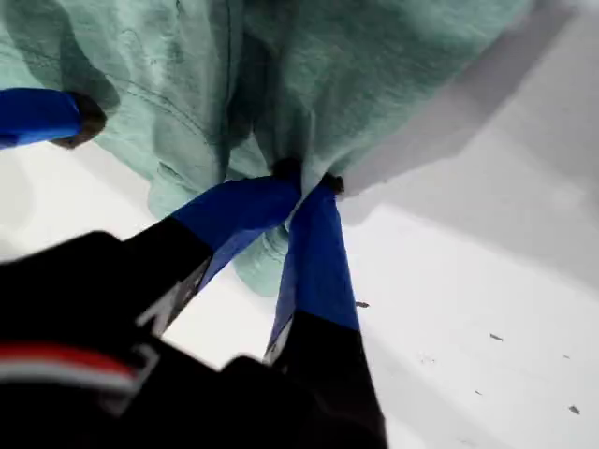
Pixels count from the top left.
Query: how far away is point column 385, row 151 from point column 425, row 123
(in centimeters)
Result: Looks like 1.6 cm.
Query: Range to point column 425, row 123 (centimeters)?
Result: Looks like 12.8 cm.
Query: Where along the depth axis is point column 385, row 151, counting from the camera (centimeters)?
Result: About 14.0 cm from the camera.
